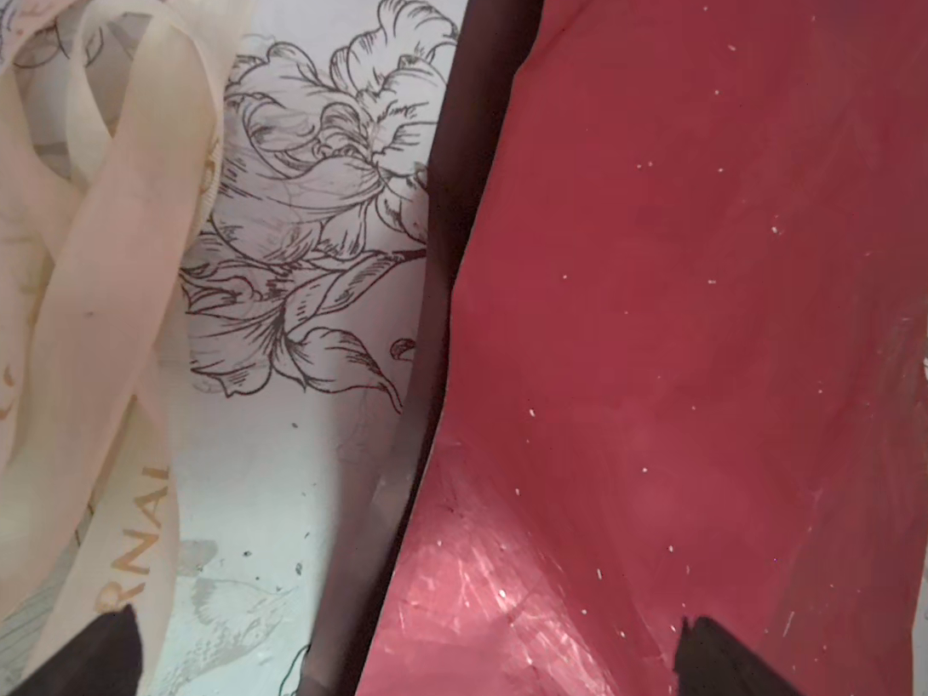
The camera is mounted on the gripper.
fingertips nearer the cream ribbon or the dark red wrapping paper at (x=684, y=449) = The cream ribbon.
